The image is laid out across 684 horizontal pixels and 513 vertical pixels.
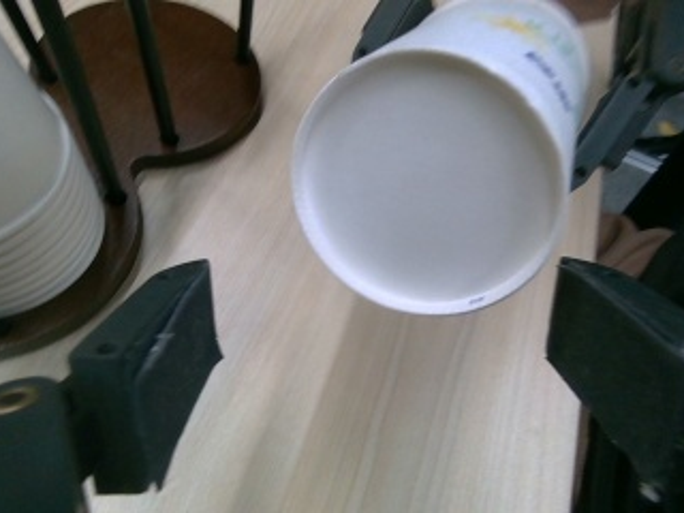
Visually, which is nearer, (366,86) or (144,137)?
(366,86)

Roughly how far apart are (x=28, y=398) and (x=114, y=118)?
0.587ft

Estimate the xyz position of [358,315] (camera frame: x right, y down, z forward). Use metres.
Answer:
(0.007, 0.025, 0.201)

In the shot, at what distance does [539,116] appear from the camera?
74 mm

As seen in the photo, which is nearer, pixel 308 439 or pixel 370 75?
pixel 370 75

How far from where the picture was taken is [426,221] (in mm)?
90

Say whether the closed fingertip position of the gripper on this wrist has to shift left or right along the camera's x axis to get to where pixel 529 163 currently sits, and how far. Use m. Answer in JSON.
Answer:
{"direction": "right", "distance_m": 0.023}

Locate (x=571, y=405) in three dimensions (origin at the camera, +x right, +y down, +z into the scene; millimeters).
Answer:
(100, 65, 202)

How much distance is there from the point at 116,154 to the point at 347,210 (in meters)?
0.15

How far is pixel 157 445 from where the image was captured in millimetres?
70

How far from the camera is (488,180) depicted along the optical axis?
8.2cm

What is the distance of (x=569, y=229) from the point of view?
0.25 meters

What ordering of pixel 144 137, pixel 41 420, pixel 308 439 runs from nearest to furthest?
pixel 41 420 → pixel 308 439 → pixel 144 137

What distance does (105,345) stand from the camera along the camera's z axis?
67 mm

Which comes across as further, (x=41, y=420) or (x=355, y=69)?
(x=355, y=69)

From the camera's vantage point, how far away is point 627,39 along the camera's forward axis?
0.14 meters

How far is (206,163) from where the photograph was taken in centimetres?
22.0

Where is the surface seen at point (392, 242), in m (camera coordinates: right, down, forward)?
(0.010, -0.003, 0.094)

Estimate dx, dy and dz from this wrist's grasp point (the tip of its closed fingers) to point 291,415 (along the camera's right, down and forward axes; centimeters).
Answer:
(-2.8, 5.3, 6.3)

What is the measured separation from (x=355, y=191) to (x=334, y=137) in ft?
0.04

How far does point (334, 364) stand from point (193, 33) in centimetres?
18.7

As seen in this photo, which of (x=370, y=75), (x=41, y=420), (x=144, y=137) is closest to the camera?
(x=41, y=420)

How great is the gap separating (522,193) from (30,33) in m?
0.21

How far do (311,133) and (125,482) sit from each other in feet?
0.22

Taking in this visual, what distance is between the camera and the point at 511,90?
0.241 ft

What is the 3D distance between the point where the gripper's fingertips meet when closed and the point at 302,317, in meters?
0.09

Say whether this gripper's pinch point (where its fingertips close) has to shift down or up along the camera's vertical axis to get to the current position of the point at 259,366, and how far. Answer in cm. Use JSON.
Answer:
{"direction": "down", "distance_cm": 3.6}
